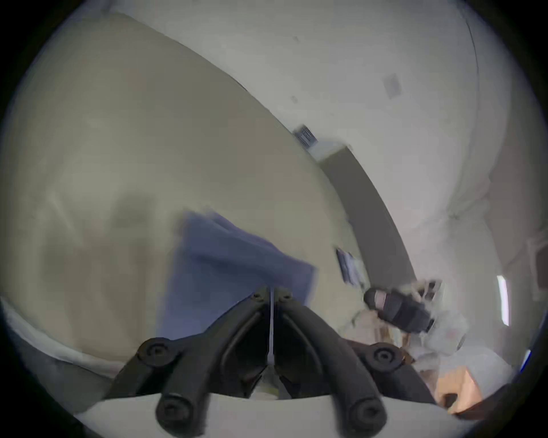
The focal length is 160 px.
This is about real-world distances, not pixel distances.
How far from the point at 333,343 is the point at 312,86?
50.35 inches

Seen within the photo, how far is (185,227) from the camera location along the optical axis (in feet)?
0.622

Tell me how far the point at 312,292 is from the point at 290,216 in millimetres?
207

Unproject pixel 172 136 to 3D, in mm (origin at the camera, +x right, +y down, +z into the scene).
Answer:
(-176, -144, 221)

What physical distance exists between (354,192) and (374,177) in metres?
0.962

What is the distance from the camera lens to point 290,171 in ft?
1.980

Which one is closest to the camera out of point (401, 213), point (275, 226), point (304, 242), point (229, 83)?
point (275, 226)

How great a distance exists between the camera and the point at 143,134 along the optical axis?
0.174m

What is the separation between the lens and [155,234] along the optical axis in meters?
0.154

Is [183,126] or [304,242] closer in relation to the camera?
[183,126]

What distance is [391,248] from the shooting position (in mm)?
769

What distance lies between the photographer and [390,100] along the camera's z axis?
88.5cm

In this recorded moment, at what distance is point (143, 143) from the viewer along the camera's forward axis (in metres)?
0.172

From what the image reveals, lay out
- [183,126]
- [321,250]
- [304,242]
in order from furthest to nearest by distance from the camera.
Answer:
[321,250] → [304,242] → [183,126]

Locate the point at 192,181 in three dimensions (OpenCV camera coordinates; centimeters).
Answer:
(-12.8, -6.0, 22.8)

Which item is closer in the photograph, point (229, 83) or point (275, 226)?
point (275, 226)

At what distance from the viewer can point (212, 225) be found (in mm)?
226

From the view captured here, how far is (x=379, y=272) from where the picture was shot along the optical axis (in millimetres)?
762

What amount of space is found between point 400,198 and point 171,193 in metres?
2.951

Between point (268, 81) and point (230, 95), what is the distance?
49.3 cm

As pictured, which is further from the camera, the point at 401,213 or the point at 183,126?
the point at 401,213

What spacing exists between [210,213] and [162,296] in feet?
0.456

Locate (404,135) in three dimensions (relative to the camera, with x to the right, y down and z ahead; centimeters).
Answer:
(135.6, -88.3, 117.2)
